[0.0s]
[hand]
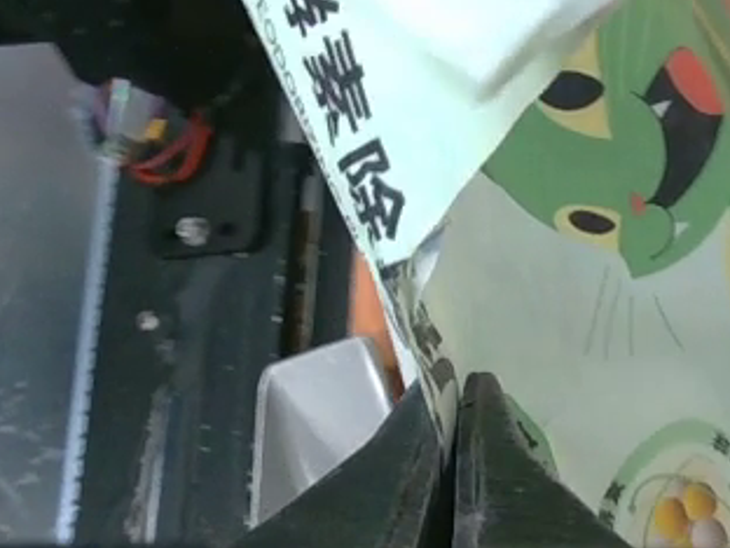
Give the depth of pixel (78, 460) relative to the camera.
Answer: 47 centimetres
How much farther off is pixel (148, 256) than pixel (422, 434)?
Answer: 36 centimetres
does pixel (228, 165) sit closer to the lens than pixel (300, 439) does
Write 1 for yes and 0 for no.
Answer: 0
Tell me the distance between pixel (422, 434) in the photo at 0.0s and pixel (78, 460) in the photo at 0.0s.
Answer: 40 centimetres
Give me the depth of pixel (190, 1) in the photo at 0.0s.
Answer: 41 centimetres
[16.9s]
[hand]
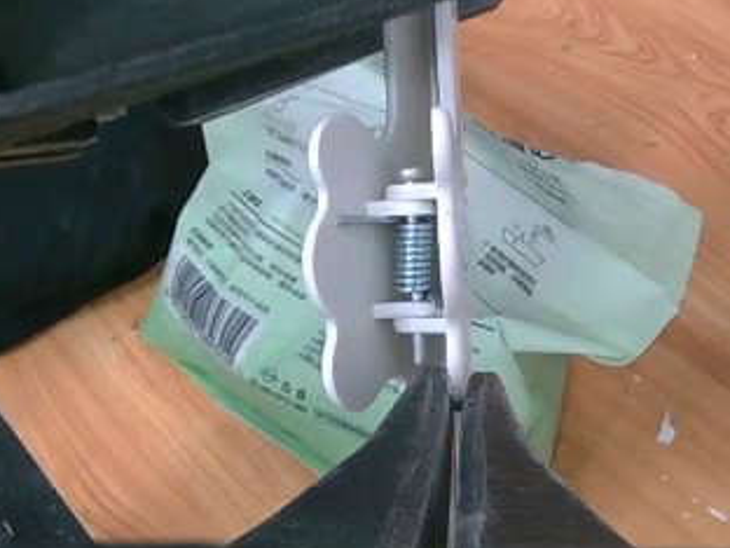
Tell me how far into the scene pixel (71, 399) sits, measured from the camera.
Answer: 53 centimetres
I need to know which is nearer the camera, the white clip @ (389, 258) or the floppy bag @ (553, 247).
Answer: the white clip
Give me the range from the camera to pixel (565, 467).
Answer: 40 centimetres
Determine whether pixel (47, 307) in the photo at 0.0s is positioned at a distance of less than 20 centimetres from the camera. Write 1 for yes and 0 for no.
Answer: 0
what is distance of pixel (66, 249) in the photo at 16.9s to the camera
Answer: 52 centimetres
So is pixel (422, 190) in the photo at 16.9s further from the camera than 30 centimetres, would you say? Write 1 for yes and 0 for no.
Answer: 0
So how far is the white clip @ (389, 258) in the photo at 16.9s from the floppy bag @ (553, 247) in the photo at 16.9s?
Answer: 23 centimetres
